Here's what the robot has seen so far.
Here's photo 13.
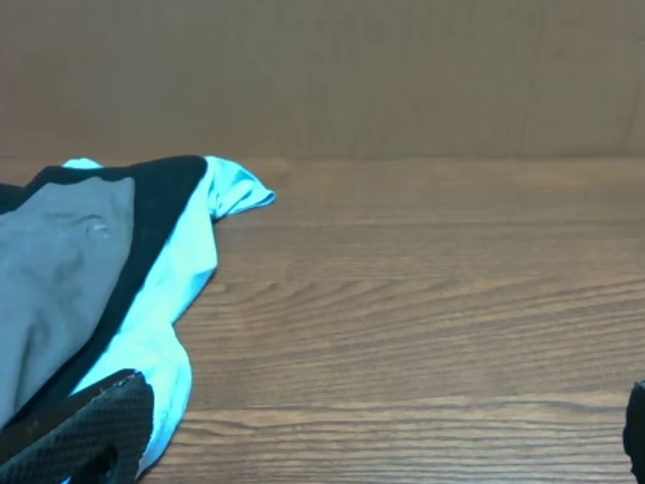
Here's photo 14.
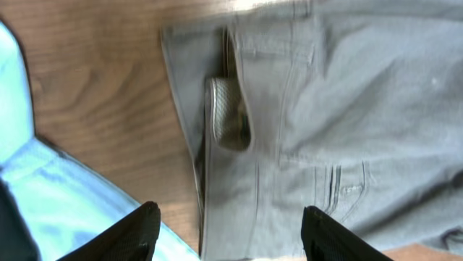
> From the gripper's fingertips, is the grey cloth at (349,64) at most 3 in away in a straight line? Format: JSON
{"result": false}
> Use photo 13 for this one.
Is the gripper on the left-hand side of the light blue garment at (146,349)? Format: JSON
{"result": false}
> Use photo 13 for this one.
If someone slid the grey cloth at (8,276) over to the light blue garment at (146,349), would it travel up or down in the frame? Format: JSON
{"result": "down"}
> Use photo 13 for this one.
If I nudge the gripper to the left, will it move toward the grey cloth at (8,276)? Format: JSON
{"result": true}
